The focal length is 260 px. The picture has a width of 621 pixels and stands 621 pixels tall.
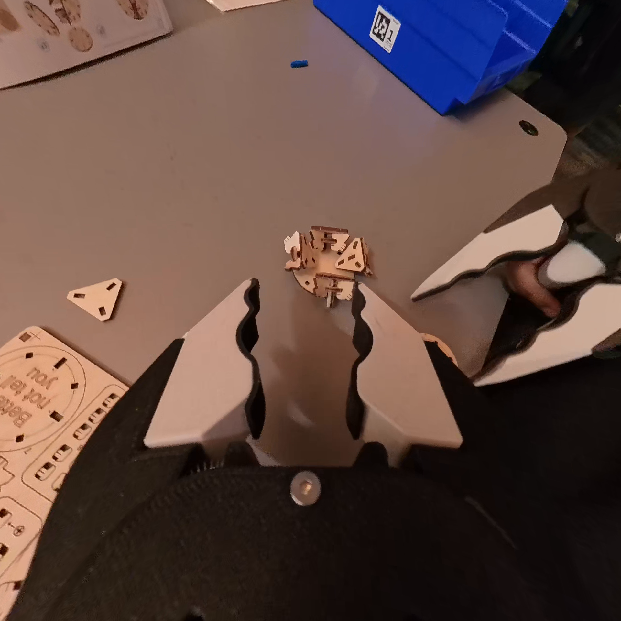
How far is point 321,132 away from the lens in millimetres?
287

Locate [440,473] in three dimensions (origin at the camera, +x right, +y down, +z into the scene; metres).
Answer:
(0.028, 0.035, 0.056)

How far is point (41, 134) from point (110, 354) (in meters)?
0.192

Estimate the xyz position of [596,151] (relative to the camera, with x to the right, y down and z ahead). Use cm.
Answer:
(240.3, -133.1, 218.6)

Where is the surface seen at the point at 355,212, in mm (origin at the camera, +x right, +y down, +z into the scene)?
(44, -96, 254)

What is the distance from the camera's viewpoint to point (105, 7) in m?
0.235

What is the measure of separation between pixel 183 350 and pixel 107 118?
0.262 m

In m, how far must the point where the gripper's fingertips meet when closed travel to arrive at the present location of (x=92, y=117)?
0.248

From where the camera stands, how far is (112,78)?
24.3 cm

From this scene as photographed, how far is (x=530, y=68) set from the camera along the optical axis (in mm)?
1381

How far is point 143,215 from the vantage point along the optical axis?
0.199 meters

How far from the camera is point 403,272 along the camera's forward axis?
0.240m

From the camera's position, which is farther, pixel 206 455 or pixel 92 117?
pixel 92 117

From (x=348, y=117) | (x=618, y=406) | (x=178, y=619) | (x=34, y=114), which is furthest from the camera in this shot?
(x=348, y=117)

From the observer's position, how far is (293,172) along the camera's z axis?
25.4 cm

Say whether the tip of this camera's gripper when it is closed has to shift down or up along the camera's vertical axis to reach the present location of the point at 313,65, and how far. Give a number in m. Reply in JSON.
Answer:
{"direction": "up", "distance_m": 0.300}

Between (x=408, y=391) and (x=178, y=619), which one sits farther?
(x=408, y=391)

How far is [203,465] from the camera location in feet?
0.203

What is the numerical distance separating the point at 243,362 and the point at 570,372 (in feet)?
0.848

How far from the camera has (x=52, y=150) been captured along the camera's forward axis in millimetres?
201

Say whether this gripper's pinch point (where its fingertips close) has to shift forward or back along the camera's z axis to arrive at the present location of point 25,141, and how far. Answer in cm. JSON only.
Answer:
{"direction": "forward", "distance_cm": 4.6}

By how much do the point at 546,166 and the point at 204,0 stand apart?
51.1 cm

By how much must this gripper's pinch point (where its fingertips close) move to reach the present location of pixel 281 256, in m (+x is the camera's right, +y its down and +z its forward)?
(-0.024, -0.030, 0.063)

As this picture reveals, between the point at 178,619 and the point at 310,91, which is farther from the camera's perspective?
the point at 310,91

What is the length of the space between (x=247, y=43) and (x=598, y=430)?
505 mm

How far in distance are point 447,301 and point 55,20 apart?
0.408 m

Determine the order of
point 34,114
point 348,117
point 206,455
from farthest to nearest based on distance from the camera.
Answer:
point 348,117 → point 34,114 → point 206,455
